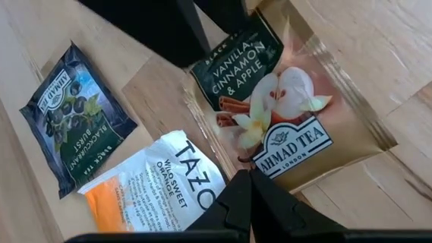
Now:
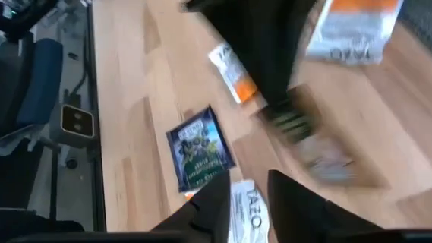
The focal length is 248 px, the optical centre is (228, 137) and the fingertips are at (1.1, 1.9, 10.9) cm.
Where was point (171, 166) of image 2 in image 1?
[43, 159]
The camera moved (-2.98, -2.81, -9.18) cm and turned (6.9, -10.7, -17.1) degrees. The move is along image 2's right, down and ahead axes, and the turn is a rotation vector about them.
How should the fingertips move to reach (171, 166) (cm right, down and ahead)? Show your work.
Match in image 1: (43, 159)
Lens distortion: small
Without the rotation = (43, 159) rotated by (-6.9, 10.7, 17.1) degrees = (103, 141)
Parallax in x = 103 − 171 = -68 px
Pixels from centre = 103 − 228 = -125 px
Depth = (focal length × move right − pixels from centre × move ahead) ÷ parallax = (248 × (-2.98) − (-125) × (-9.18)) ÷ (-68) = (-739.04 − 1147.5) ÷ (-68) = -1886.54 ÷ (-68) = 27.7 cm
Right of the camera = (x − centre x) × depth ÷ focal length = (171 − 228) × 27.7 ÷ 248 = -6.4 cm
Down from the camera = (y − centre y) × depth ÷ focal length = (166 − 137) × 27.7 ÷ 248 = 3.2 cm
Offset = (right, down, depth) − fingertips = (-6.4, 3.2, 27.7) − (1.1, 1.9, 10.9) = (-7.5, 1.3, 16.8) cm
Between the fingers? no
